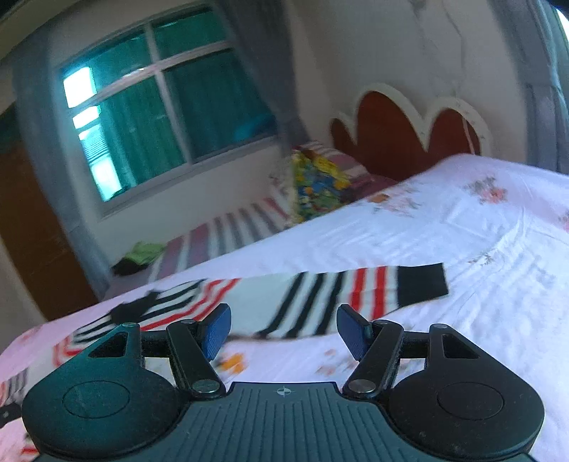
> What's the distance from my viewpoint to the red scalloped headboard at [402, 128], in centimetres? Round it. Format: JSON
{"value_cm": 112}
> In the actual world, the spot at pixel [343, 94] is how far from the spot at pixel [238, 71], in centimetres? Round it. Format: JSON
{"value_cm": 79}
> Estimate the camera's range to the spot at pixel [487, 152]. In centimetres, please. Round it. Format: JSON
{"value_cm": 72}
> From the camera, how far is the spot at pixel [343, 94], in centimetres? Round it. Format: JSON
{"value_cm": 154}
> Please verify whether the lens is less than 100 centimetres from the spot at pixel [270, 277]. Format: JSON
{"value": true}
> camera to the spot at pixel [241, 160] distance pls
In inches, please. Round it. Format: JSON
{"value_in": 72}
